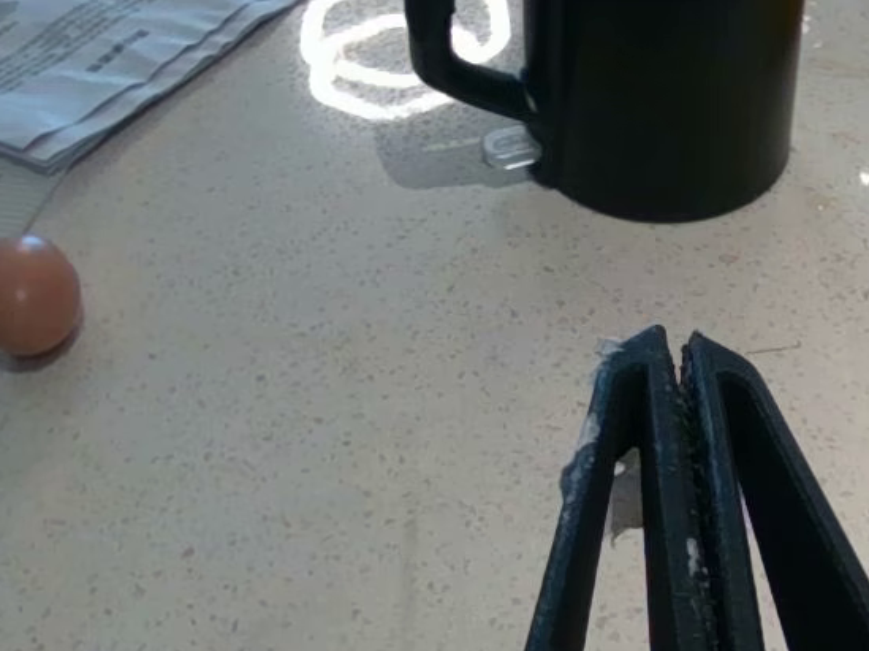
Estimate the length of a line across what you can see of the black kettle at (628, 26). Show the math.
Actual size ≈ 17.2 cm
Edge pixels: (407, 26), (800, 26)
Size in the image = 800 − 407 = 393 px
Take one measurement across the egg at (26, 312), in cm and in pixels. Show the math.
Actual size ≈ 5.2 cm
Edge pixels: (12, 238), (35, 355)
Size in the image = √((35 − 12)² + (355 − 238)²) = 119 px
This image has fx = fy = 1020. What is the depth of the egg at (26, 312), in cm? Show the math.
Distance = focal length × actual size / size in the image = 1020 × 5.2 / 119 = 44.6 cm
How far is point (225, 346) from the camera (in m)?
0.45
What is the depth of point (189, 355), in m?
0.45
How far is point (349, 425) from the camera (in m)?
0.42
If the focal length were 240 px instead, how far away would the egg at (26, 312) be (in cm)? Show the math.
Distance = focal length × actual size / size in the image = 240 × 5.2 / 119 = 10.5 cm
